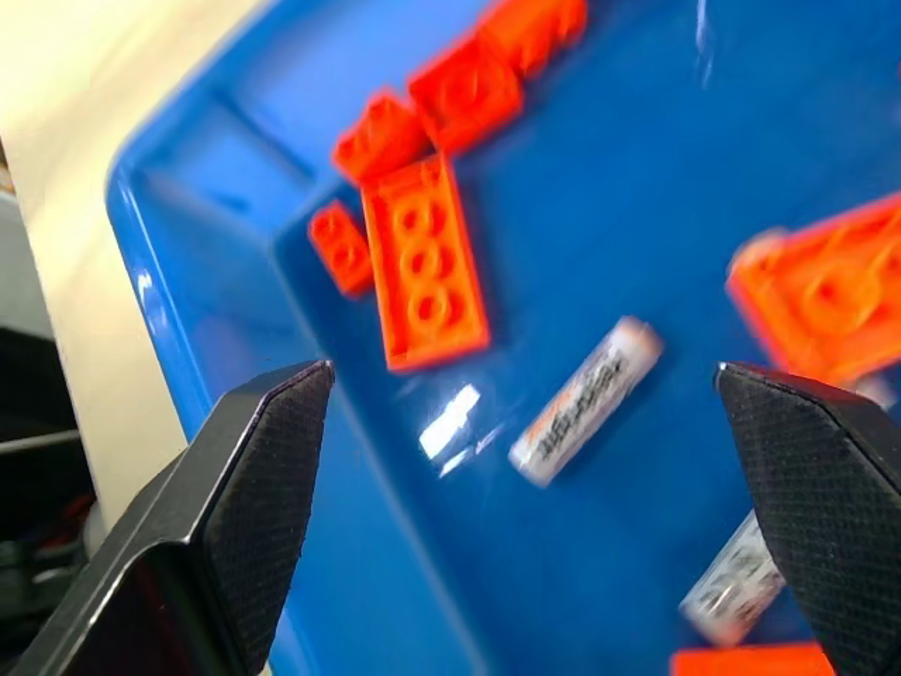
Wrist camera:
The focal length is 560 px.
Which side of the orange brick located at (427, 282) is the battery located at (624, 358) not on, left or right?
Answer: Left
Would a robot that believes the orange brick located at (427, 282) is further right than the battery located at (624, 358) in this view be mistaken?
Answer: Yes
